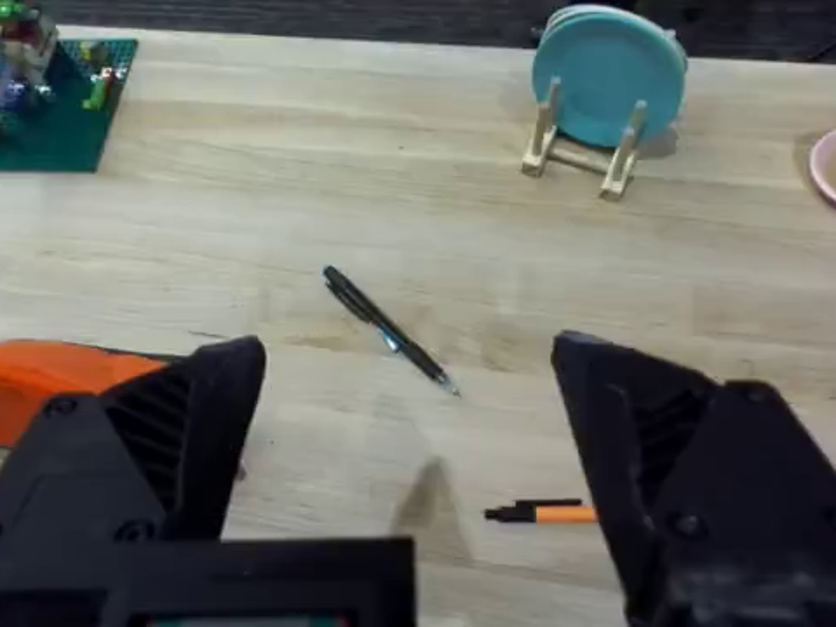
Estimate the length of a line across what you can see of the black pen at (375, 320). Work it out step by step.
Real span ≈ 14.3 cm
Endpoints: (323, 270), (454, 395)
Span in the image = sqrt((454 - 323)^2 + (395 - 270)^2) = 181 px
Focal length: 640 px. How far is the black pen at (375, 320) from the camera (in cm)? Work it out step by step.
Distance from the camera = focal length * real span / span in the image = 640 * 14.3 / 181 = 50.6 cm
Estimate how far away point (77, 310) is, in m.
0.523
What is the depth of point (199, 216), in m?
0.549
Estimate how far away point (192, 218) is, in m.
0.549
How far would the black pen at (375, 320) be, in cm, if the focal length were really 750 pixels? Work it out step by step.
Distance from the camera = focal length * real span / span in the image = 750 * 14.3 / 181 = 59.3 cm
